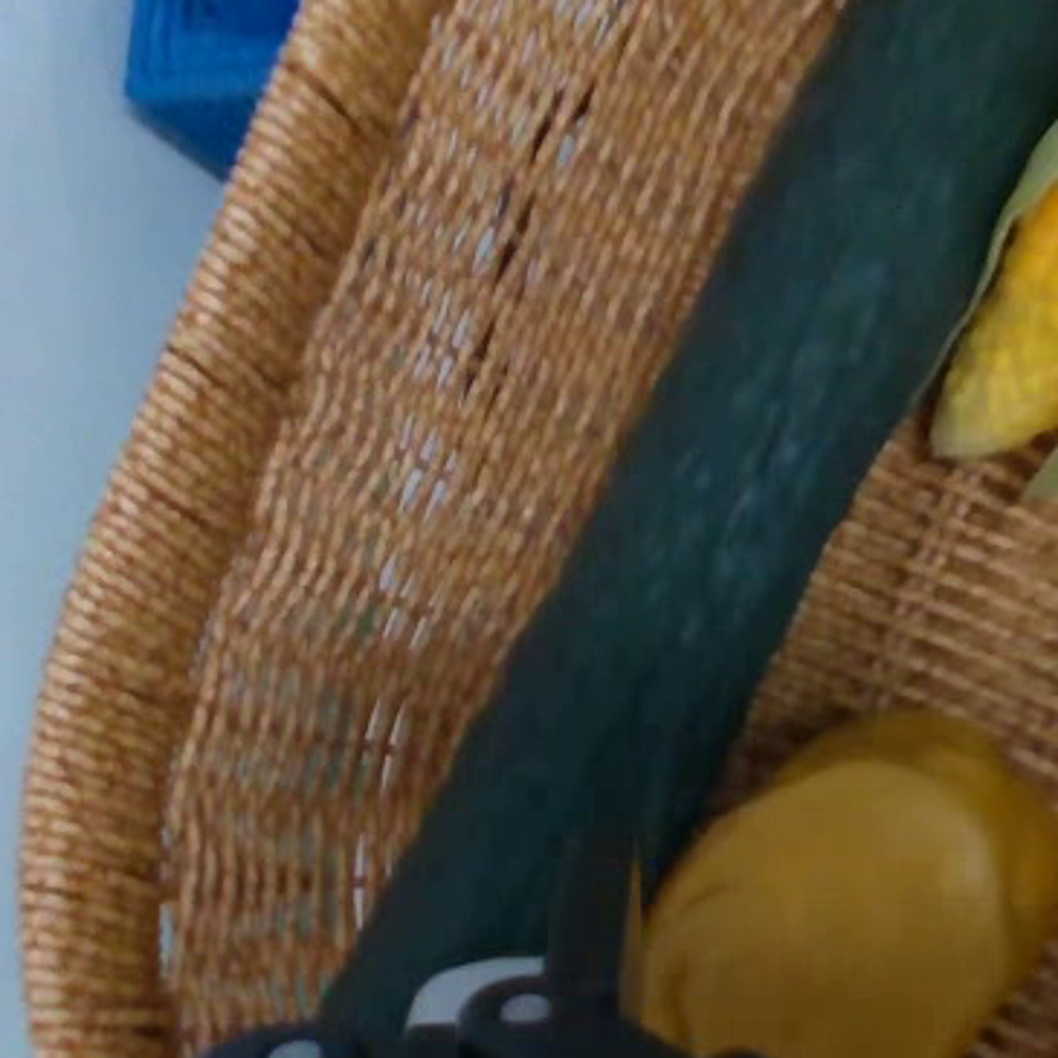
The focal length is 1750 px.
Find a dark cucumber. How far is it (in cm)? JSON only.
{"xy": [833, 302], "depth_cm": 25.7}
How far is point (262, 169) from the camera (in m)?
0.263
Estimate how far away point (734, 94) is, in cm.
31.3
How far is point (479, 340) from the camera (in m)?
0.302
